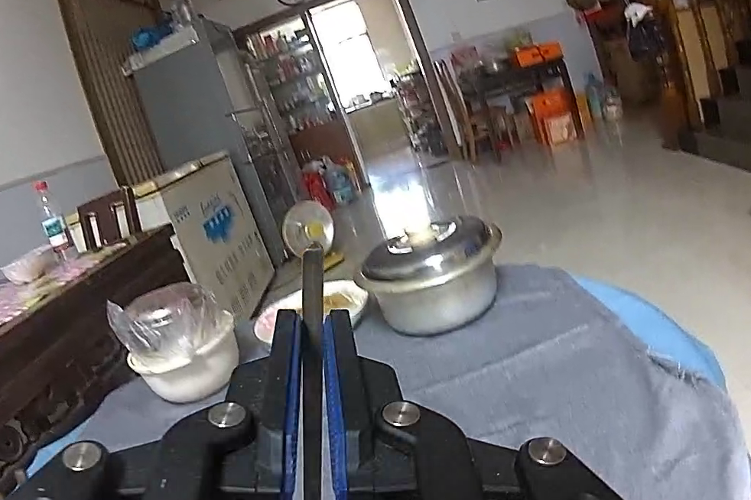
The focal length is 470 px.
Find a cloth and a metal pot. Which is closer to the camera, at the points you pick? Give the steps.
Cloth: pixel (547, 362), depth ≈ 45.6 cm
Metal pot: pixel (432, 279), depth ≈ 58.4 cm
Compare the depths: 45.6 < 58.4
Answer: cloth
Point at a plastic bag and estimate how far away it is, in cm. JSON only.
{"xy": [168, 323], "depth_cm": 63.5}
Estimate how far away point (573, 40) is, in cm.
415.2
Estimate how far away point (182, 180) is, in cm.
215.0
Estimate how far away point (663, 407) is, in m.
0.302
